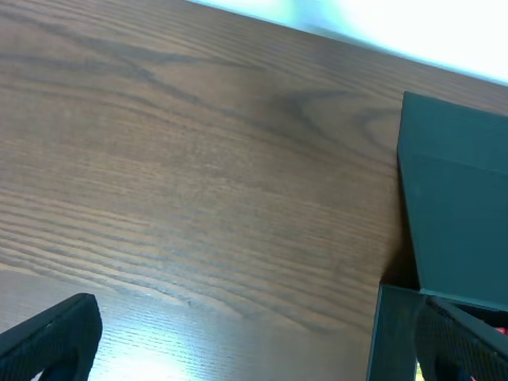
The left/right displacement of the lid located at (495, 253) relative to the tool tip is 9.9 inches right.
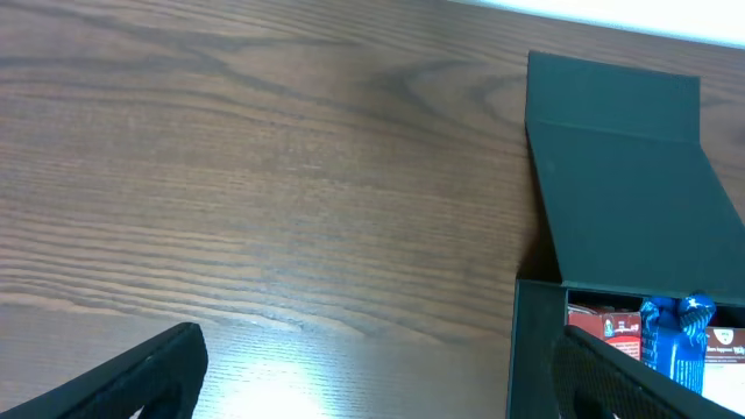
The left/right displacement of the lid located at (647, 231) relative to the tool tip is 9.6 inches right.
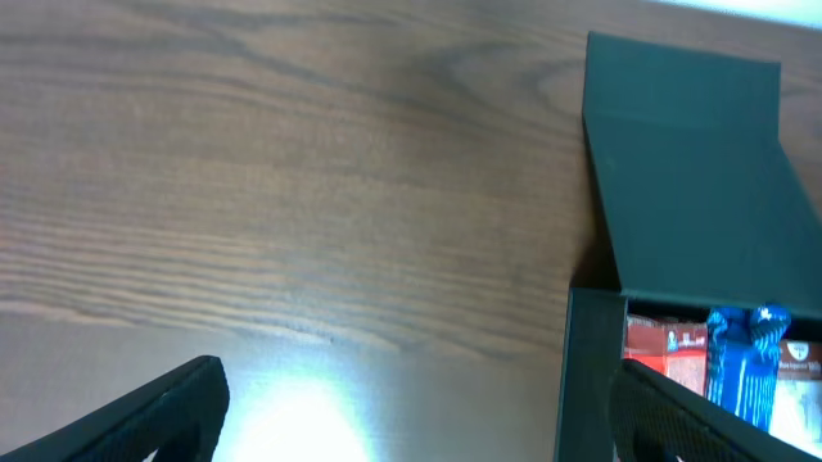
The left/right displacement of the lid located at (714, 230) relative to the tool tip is 9.6 inches right.
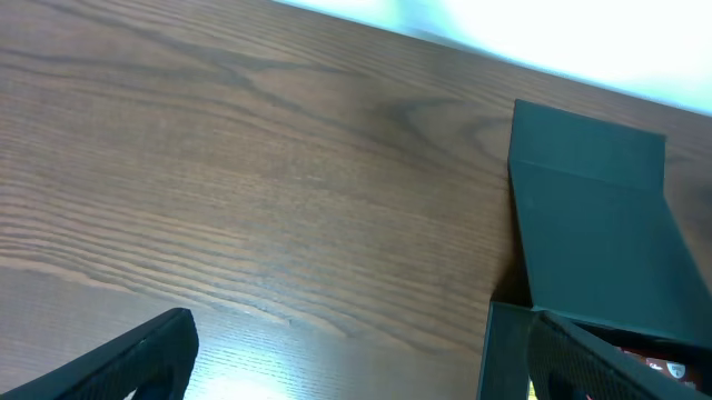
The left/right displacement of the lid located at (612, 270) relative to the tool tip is 9.9 inches right.
